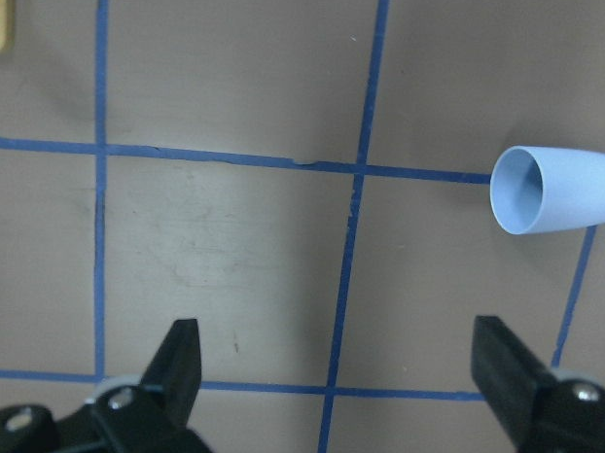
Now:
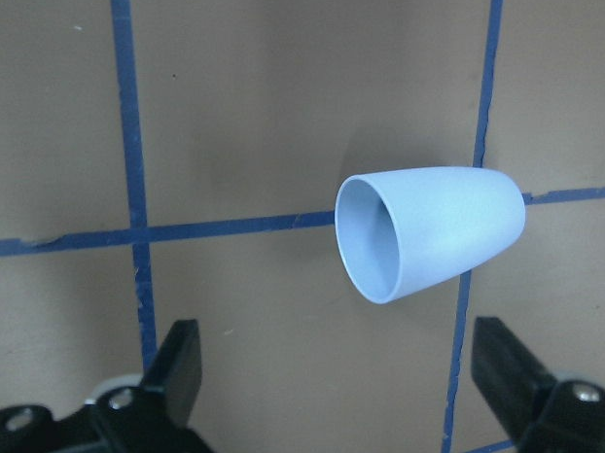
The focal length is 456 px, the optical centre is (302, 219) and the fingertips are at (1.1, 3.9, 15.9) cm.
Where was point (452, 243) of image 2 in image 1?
[587, 202]
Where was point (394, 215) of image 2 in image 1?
[543, 174]
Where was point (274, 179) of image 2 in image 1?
[453, 145]
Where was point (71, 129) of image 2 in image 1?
[336, 98]
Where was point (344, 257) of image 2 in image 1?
[493, 204]
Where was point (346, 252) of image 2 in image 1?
[496, 200]
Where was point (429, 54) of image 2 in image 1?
[580, 71]
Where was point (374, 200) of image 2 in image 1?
[528, 165]
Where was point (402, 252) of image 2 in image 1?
[544, 200]
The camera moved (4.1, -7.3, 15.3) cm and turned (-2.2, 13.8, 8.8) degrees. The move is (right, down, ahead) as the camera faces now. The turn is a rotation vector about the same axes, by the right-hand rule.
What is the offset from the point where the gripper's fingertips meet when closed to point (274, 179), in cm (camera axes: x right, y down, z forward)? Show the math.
Same point in image 1: (453, 145)
Lens distortion: small
Corrected for the turn = (453, 145) rotated by (2.2, -13.8, -8.8) degrees = (325, 117)
Disparity in y = 117 - 179 = -62 px
Pixels from centre = 117 - 219 = -102 px
Depth = (focal length * move down - pixels from centre * move ahead) / disparity = (456 * (-7.3) - (-102) * 15.3) / (-62) = (-3328.8 - (-1560.6)) / (-62) = -1768.2 / (-62) = 28.5 cm
Right of the camera = (x - centre x) * depth / focal length = (274 - 302) * 28.5 / 456 = -1.8 cm
Down from the camera = (y - centre y) * depth / focal length = (179 - 219) * 28.5 / 456 = -2.5 cm
Offset = (right, down, depth) - fingertips = (-1.8, -2.5, 28.5) - (1.1, 3.9, 15.9) = (-2.9, -6.4, 12.6) cm
If I closed now, would that point be between the fingertips? no
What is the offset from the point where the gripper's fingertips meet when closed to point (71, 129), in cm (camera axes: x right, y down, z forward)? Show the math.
Same point in image 1: (336, 98)
Lens distortion: small
Corrected for the turn = (336, 98) rotated by (2.2, -13.8, -8.8) degrees = (205, 82)
Disparity in x = 205 - 71 = 134 px
Pixels from centre = 205 - 302 = -97 px
Depth = (focal length * move right - pixels from centre * move ahead) / disparity = (456 * 4.1 - (-97) * 15.3) / 134 = (1869.6 - (-1484.1)) / 134 = 3353.7 / 134 = 25.0 cm
Right of the camera = (x - centre x) * depth / focal length = (71 - 302) * 25.0 / 456 = -12.7 cm
Down from the camera = (y - centre y) * depth / focal length = (129 - 219) * 25.0 / 456 = -4.9 cm
Offset = (right, down, depth) - fingertips = (-12.7, -4.9, 25.0) - (1.1, 3.9, 15.9) = (-13.8, -8.8, 9.1) cm
If I closed now, would that point be between the fingertips? no
